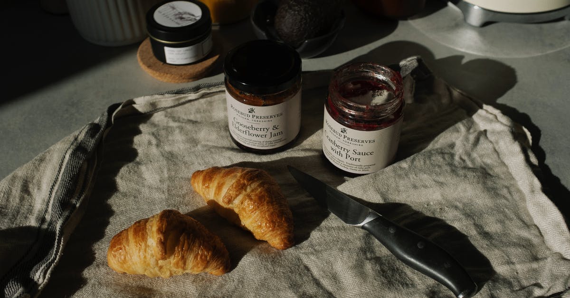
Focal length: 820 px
- Depth to the baked croissant crust at [167, 247], please. (Unit: cm)
- 68.5 cm
- I'm trying to tell which is farther from the camera, the round cork coaster at [174, 70] or the open glass jar at [362, 118].
- the round cork coaster
- For my depth test, please say which of the glass jar at [263, 96] and pixel [316, 86] is the farther object.
- pixel [316, 86]
- What's the distance to pixel [291, 12] from the camera position in cm?
- 85.5 cm
- How far back from the lens is pixel [313, 130] in cm?
- 84.9 cm
- I want to know how far pixel [568, 247] is from the camera. (Unit: cm)
- 72.3 cm
- What is the distance between the baked croissant crust at [167, 247] and the round cork coaster at [174, 70], measured point to point in cm?
- 27.3 cm
